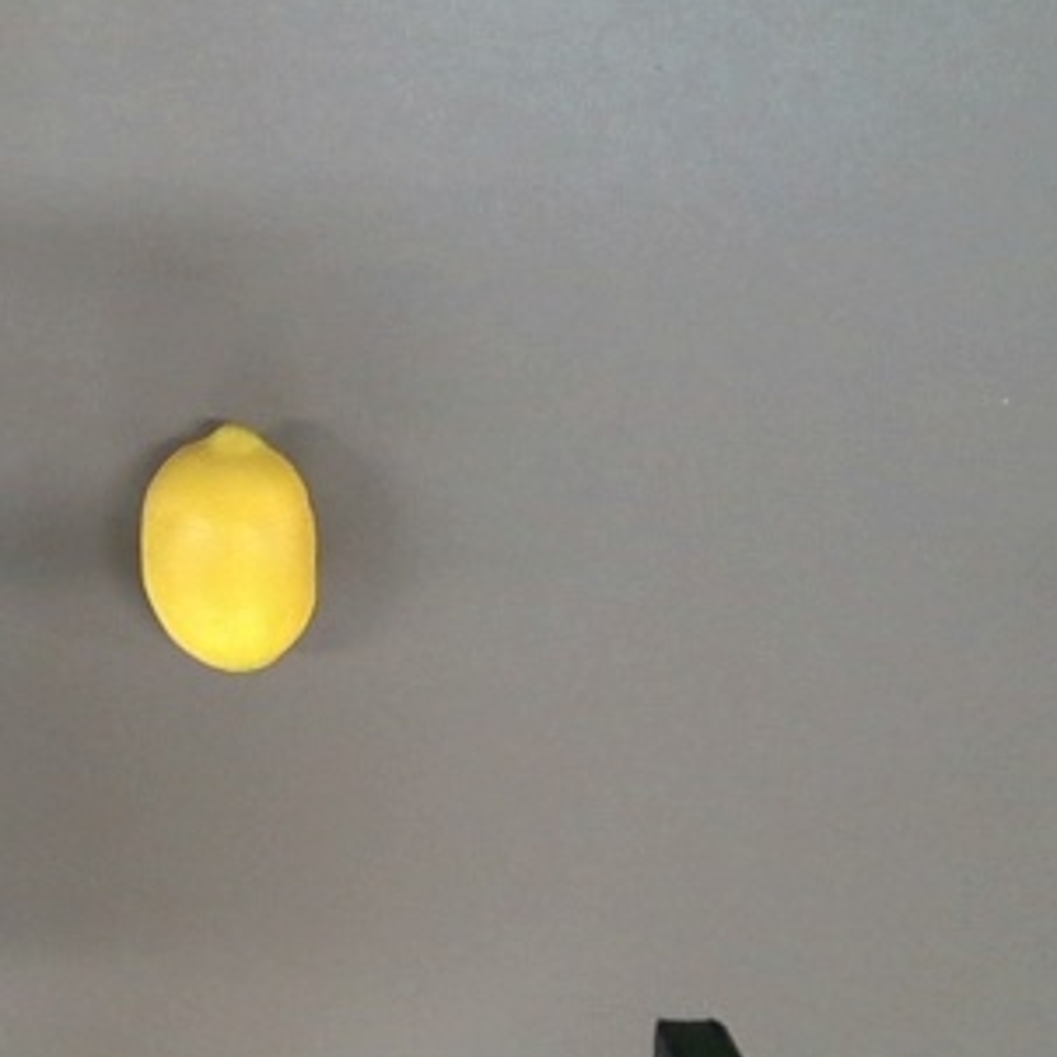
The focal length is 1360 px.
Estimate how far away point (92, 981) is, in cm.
59.1
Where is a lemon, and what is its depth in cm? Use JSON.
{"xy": [232, 575], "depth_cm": 46.9}
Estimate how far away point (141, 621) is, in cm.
53.8
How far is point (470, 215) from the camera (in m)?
0.49
